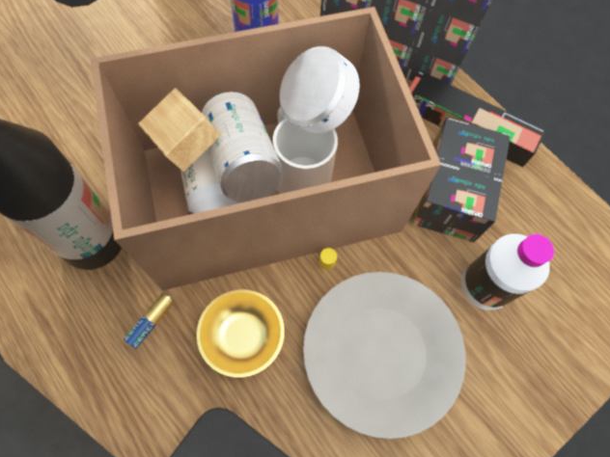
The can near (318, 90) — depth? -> approx. 0.494 meters
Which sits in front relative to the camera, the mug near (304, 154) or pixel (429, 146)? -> pixel (429, 146)
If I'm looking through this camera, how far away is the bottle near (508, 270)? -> approx. 0.486 meters
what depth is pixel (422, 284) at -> approx. 0.562 meters
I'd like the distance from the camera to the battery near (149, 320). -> approx. 0.540 meters
